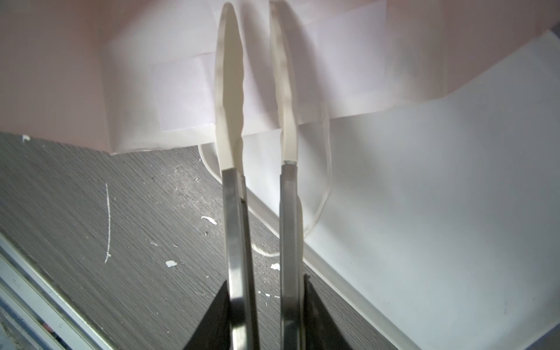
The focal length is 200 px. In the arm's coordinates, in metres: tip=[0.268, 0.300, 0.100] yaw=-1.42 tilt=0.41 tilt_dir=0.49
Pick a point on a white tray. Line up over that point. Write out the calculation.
White tray: at (432, 243)
Going straight down, the gripper lands at: (278, 228)
Offset right in the image ≈ 0.128 m
Offset up in the image ≈ -0.006 m
Image right, in the arm's axes = (cos(yaw), sin(yaw)) = (cos(-1.42), sin(-1.42)) = (0.150, -0.989)
Image up, in the arm's axes = (-sin(yaw), cos(yaw)) = (0.989, 0.150)
Move = offset right × image right + offset up × image up = 0.128 × (0.150, -0.989) + (-0.006) × (0.989, 0.150) = (0.013, -0.127) m
Goal = tip + move = (0.268, 0.300) + (0.013, -0.127) = (0.281, 0.173) m
Length of the move = √(0.013² + (-0.127)²) = 0.128 m
Already lined up (within 0.02 m)? 0.128 ≥ 0.02, so no
